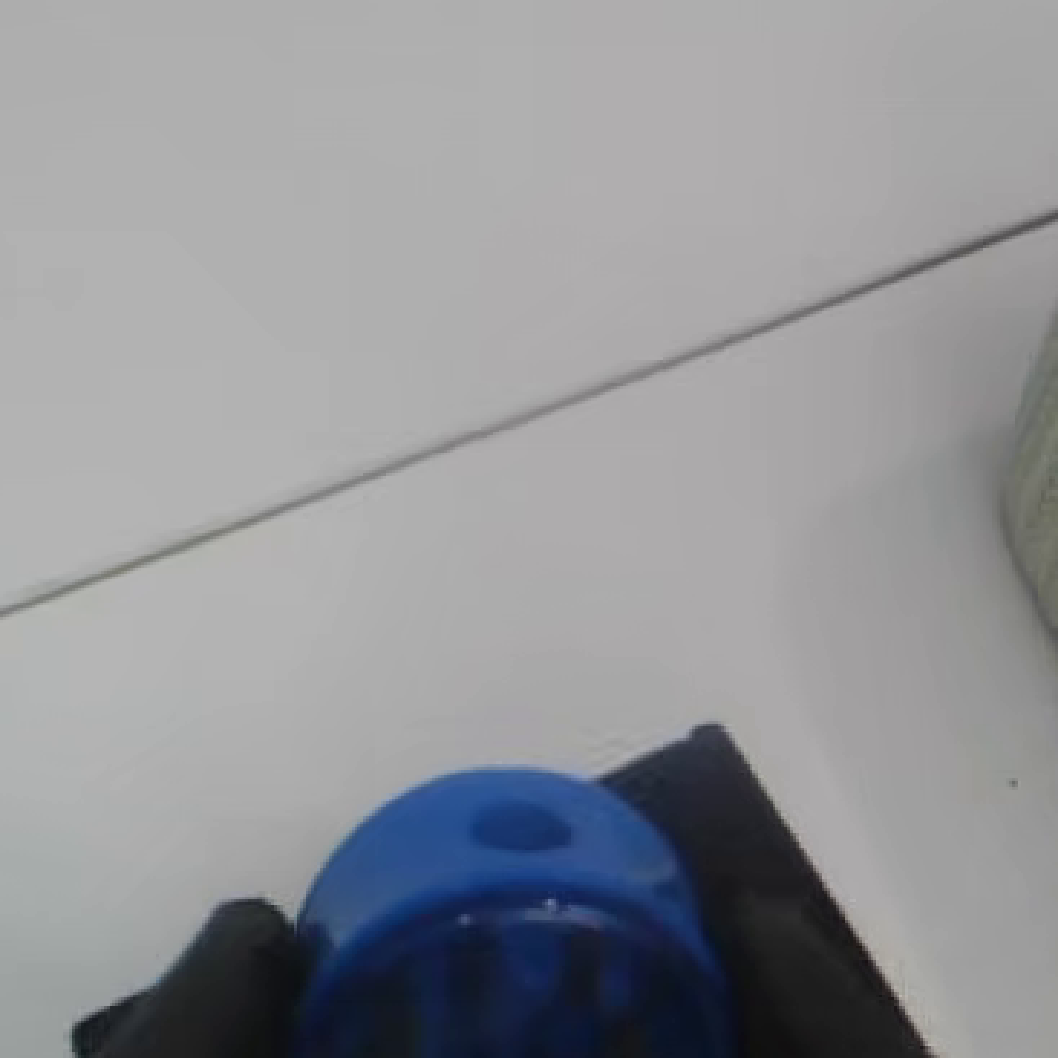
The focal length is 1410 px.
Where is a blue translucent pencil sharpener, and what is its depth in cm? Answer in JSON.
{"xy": [514, 1056], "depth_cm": 9.7}
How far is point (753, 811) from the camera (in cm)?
13.8
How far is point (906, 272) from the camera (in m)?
0.304
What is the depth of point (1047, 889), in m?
0.246
